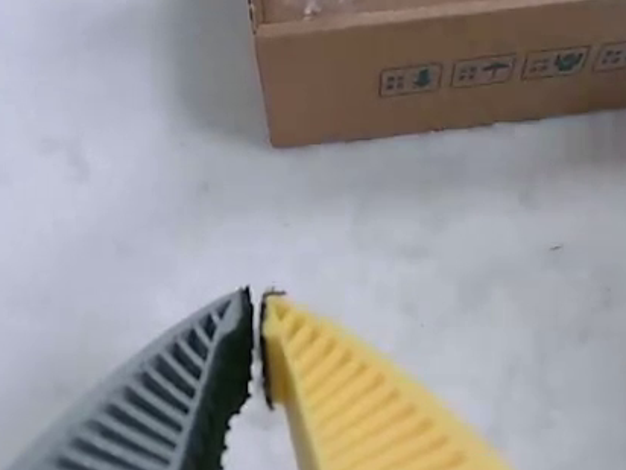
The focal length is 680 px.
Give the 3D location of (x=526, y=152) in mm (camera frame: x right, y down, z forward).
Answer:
(70, -27, 226)

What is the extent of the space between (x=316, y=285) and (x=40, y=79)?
138 mm

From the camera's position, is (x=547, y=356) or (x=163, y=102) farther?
(x=163, y=102)

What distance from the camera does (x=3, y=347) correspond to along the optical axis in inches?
7.85

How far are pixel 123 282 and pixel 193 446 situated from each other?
0.400 feet

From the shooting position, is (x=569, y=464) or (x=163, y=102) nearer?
(x=569, y=464)

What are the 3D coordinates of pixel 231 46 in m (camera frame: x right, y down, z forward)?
(-0.031, -0.073, 0.261)

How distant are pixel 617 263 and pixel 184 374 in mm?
148

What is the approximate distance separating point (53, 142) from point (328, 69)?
10.5cm

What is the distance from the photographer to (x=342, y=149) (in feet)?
0.758

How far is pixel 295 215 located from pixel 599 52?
0.105 meters

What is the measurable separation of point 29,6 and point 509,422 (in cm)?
24.2

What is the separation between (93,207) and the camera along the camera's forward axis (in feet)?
0.734

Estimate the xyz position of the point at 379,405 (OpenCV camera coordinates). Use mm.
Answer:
(10, 25, 102)

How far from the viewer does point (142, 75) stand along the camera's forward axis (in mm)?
255

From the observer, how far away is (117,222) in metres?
0.220

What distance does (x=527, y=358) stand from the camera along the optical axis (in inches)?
7.51

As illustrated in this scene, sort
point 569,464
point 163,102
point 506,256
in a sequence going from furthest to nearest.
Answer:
point 163,102 > point 506,256 > point 569,464

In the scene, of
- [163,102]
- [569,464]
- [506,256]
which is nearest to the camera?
[569,464]

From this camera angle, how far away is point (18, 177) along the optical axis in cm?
23.2

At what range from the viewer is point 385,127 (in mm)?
228

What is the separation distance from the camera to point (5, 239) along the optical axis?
0.219m
